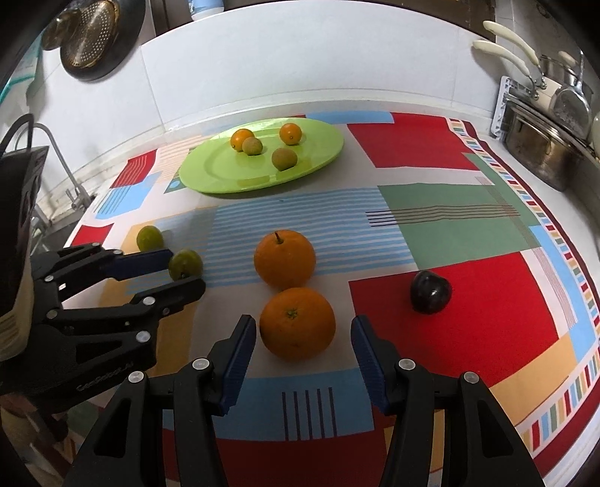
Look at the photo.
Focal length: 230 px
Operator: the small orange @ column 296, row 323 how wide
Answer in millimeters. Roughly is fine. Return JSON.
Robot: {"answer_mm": 40}
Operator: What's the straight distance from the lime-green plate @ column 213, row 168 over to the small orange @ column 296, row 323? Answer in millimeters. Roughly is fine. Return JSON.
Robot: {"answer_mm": 251}
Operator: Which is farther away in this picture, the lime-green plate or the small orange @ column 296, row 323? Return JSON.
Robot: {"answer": "lime-green plate"}
